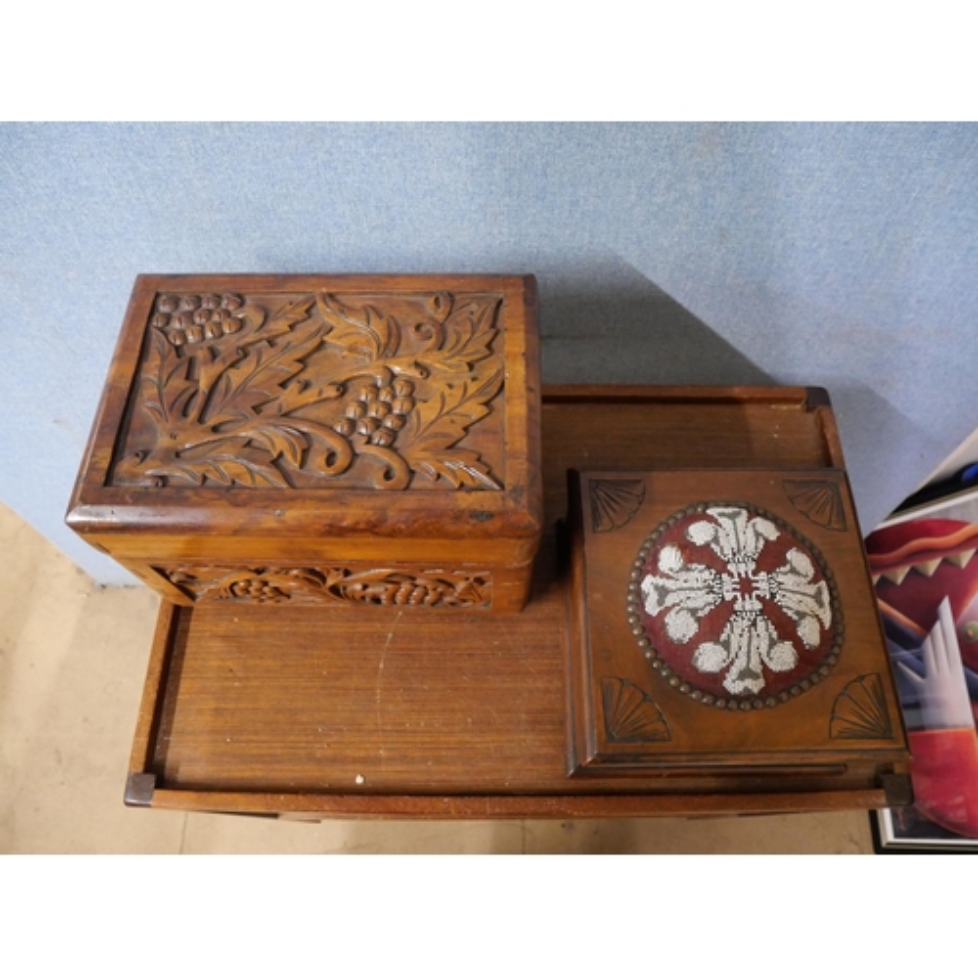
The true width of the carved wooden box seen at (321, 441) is 0.34 metres.
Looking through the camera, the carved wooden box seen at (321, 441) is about 0.77 metres away.
